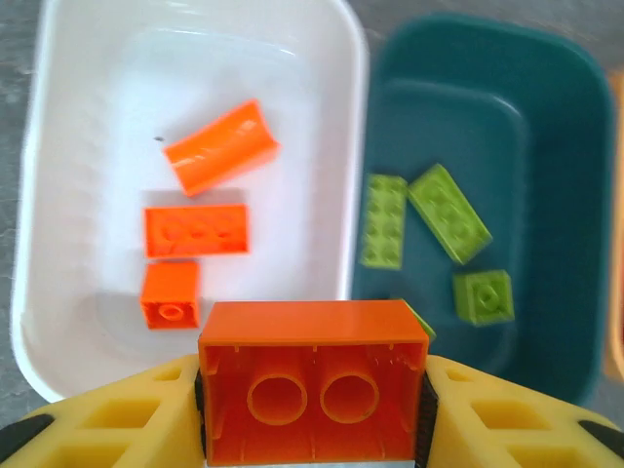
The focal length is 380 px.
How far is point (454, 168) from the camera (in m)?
0.287
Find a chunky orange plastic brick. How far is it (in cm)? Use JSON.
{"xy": [182, 231], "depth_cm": 24.0}
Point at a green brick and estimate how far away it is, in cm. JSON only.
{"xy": [436, 195], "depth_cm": 27.1}
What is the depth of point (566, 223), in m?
0.263
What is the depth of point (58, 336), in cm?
20.0
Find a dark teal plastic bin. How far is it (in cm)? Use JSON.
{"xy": [505, 104], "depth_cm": 29.2}
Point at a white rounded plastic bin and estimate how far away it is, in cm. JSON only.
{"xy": [135, 73], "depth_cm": 24.7}
